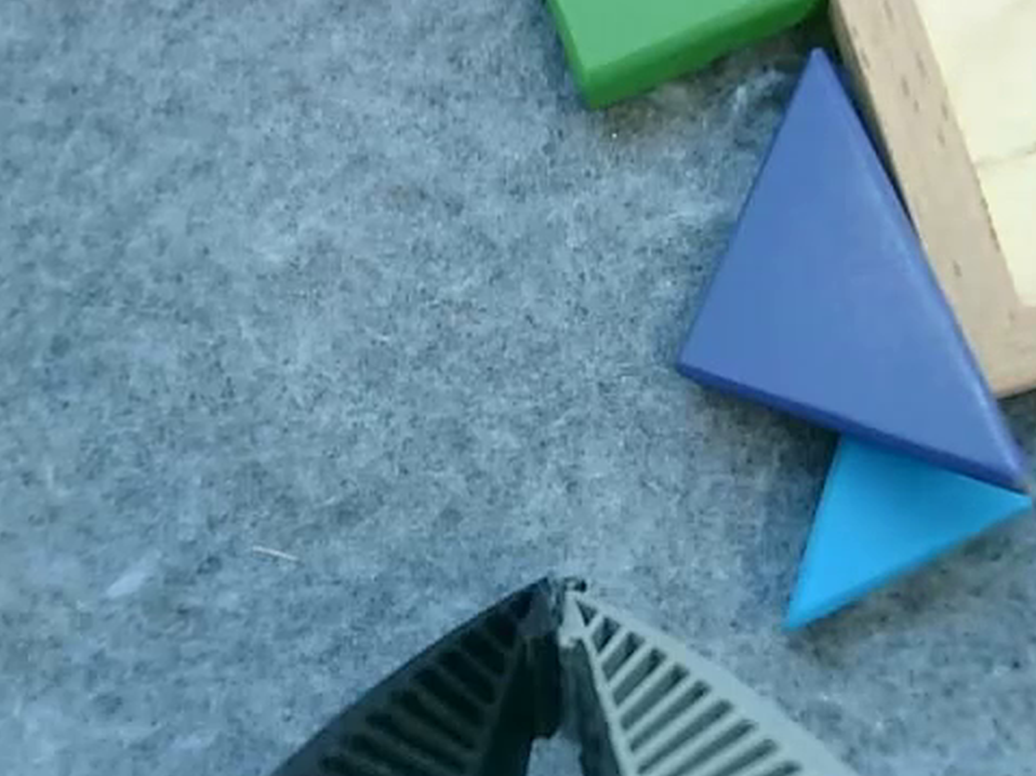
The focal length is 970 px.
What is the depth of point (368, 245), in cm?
14.6
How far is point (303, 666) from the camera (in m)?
0.142
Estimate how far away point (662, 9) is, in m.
0.132
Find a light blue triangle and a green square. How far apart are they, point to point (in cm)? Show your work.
Light blue triangle: pixel (887, 524), depth ≈ 12.2 cm
Green square: pixel (671, 5), depth ≈ 13.2 cm
Gap across the image ≈ 7.4 cm
Depth gap = 13.2 − 12.2 = 1.0 cm
Total distance = √(gap across the image² + depth gap²) = √(7.4² + 1.0²) = 7.5 cm
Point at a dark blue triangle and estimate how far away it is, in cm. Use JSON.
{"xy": [844, 312], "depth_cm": 12.0}
